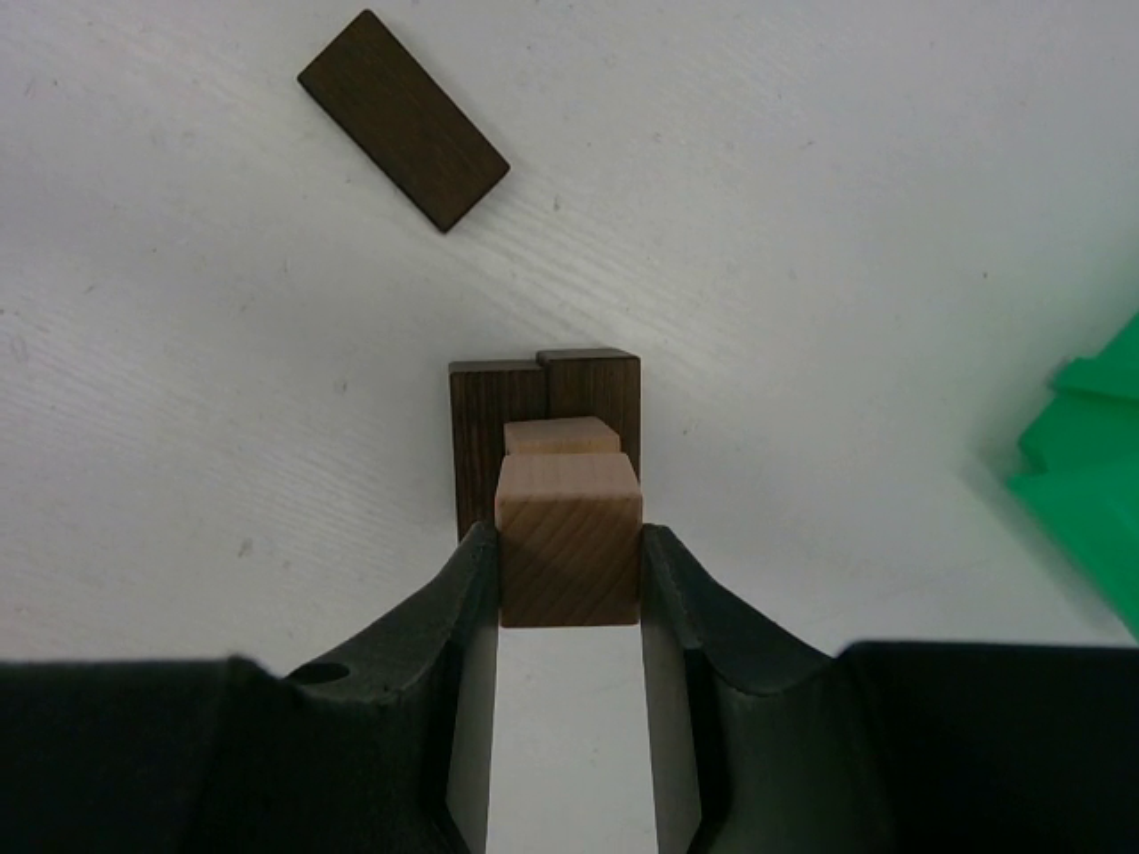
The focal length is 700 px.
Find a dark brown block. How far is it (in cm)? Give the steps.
Pixel: (369, 84)
Opposite edges: (368, 156), (439, 88)
Apparent size = √((439 − 368)² + (156 − 88)²) = 98 px
Real size ≈ 2.9 cm
Distance = focal length × real size / apparent size = 700 × 2.9 / 98 = 20.7 cm
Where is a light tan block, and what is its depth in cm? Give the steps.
Pixel: (566, 507)
Opposite edges: (568, 454), (568, 625)
Apparent size = 625 − 454 = 171 px
Real size ≈ 3.7 cm
Distance = focal length × real size / apparent size = 700 × 3.7 / 171 = 15.1 cm
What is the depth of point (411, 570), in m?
0.25
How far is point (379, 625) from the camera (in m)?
0.09
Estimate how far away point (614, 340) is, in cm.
24.6
